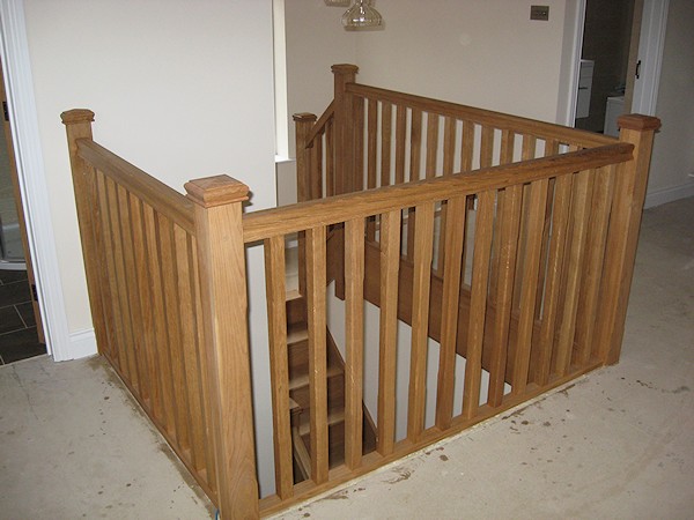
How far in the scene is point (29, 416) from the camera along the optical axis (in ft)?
8.57

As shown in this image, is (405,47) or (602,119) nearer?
(405,47)

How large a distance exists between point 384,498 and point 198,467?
0.58m

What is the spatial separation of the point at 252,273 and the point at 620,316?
62.4 inches

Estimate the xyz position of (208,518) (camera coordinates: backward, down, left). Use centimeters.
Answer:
(-211, 75, 40)

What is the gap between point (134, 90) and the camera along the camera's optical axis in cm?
287

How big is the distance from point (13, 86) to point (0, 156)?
257 cm

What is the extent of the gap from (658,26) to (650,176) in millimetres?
990

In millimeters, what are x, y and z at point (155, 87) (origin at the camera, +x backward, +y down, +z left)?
(-2910, -691, 765)

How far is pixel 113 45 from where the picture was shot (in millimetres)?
2773

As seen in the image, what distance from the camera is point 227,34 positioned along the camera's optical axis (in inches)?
118

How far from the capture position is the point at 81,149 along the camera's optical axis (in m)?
2.63

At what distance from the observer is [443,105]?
3369 millimetres

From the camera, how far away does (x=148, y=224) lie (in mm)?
2090

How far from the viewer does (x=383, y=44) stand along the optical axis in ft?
18.4

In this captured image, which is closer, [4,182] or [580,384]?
[580,384]

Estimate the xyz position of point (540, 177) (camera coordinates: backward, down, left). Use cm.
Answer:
(-229, -26, -61)

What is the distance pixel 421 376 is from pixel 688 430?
99cm

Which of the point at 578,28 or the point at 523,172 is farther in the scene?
the point at 578,28

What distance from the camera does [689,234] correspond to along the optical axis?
4500 millimetres

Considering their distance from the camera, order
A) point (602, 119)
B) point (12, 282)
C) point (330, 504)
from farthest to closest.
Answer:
point (602, 119) > point (12, 282) > point (330, 504)

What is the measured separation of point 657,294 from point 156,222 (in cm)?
254

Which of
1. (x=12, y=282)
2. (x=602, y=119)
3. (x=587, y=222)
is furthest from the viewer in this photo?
(x=602, y=119)
